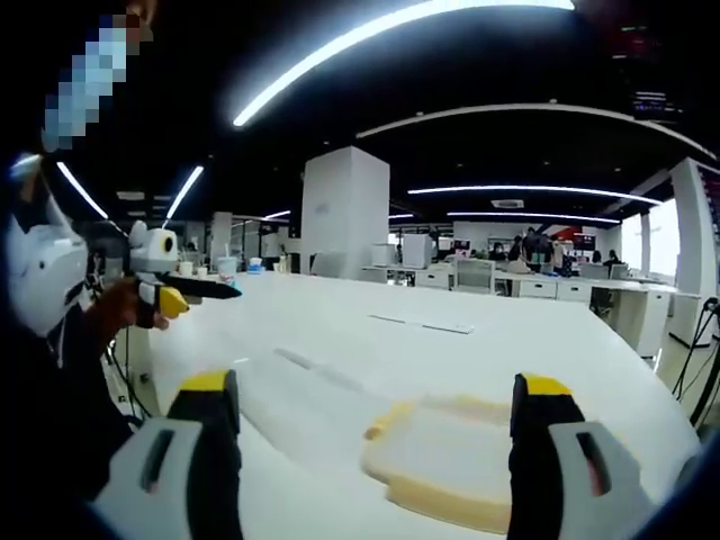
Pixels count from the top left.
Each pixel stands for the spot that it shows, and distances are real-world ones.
line length the spot at (381,92) to the spot at (280,367) - 2.8 meters.
the spot at (410,246) depth value - 2.8 meters.
the spot at (381,92)-the spot at (417,227) closer to camera - The spot at (381,92).
further back: the spot at (519,268) or the spot at (244,237) - The spot at (244,237).
distance the spot at (244,237) to the spot at (410,246) - 4.7 meters.
depth offset the spot at (566,251) relative to the spot at (280,367) - 4.3 meters.
